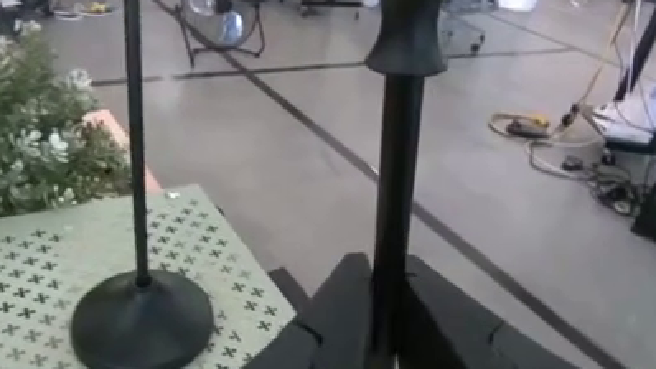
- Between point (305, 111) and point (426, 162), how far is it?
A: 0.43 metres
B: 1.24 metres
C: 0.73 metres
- C
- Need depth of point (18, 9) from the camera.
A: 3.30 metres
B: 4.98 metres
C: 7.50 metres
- A
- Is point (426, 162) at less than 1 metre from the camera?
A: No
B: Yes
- A
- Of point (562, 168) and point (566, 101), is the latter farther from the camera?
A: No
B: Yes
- B
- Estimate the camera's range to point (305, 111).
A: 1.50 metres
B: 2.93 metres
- B
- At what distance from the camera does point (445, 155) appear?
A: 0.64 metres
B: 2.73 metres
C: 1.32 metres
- B
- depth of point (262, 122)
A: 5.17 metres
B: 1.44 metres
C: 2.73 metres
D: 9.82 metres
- C
